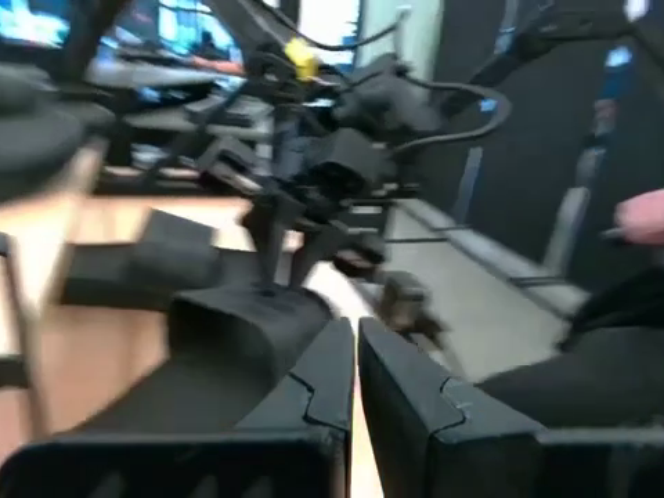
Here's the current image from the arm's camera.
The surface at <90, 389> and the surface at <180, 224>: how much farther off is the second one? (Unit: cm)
14.3 cm.
